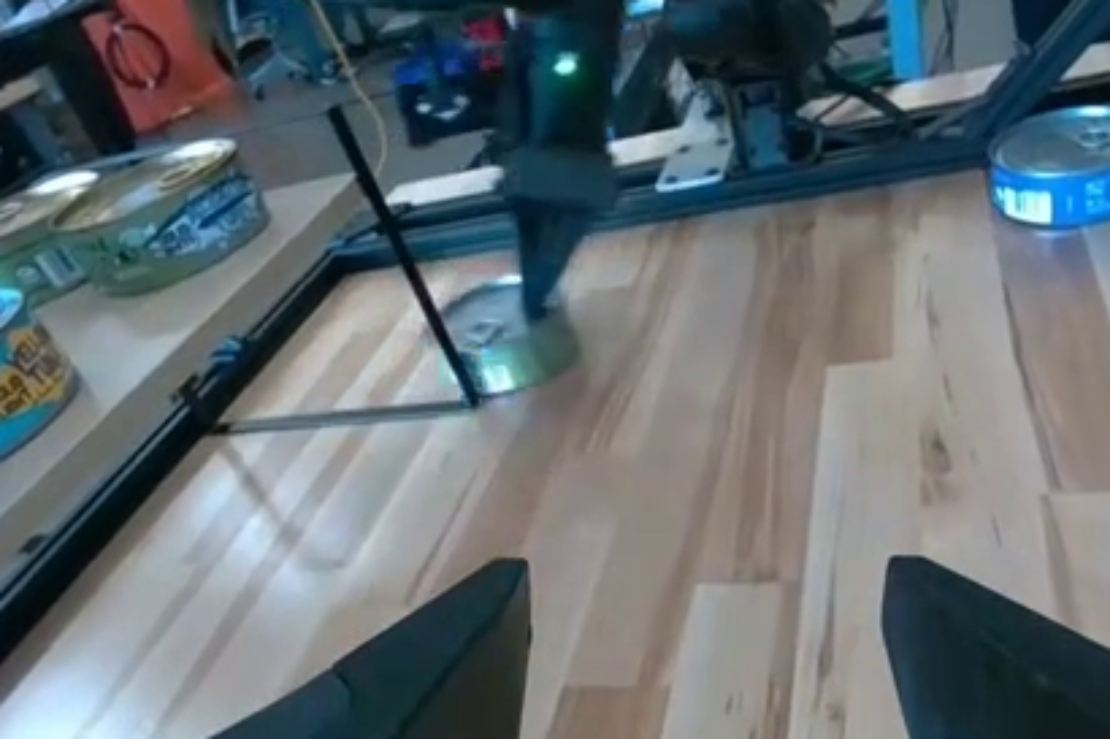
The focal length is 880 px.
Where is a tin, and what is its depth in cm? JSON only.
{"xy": [515, 350], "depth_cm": 51.4}
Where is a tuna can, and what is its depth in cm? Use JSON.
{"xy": [174, 212], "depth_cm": 36.1}
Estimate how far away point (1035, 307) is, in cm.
43.6
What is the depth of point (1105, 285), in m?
0.43
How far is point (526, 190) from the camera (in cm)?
40.8
